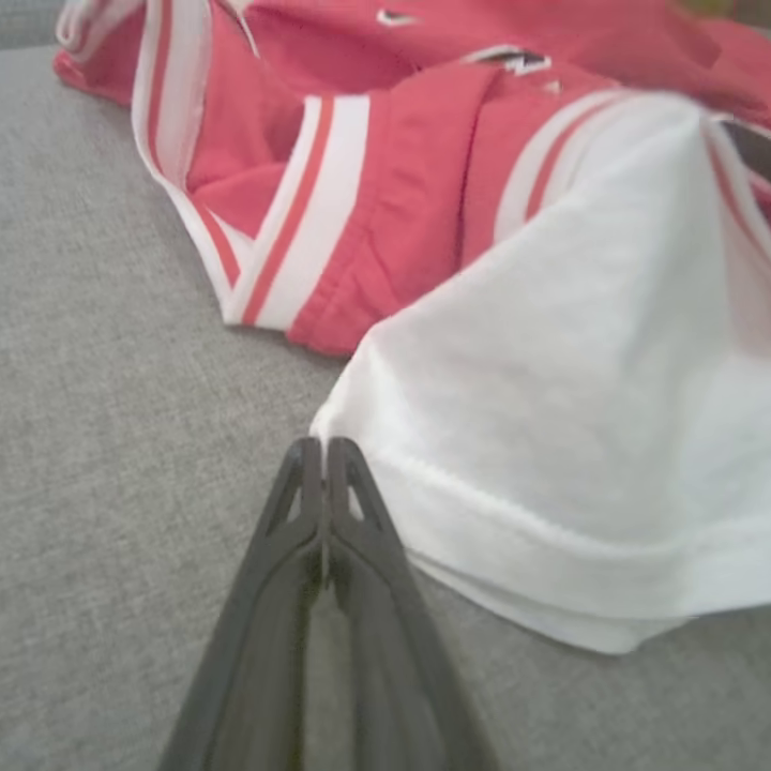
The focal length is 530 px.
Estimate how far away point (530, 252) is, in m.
0.089
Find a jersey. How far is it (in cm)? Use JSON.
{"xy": [338, 119], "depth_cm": 13.1}
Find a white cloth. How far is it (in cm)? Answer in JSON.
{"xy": [595, 413], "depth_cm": 8.8}
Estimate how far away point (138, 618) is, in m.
0.093
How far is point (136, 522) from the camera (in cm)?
10.3
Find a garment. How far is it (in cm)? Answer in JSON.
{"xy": [481, 210], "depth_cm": 10.4}
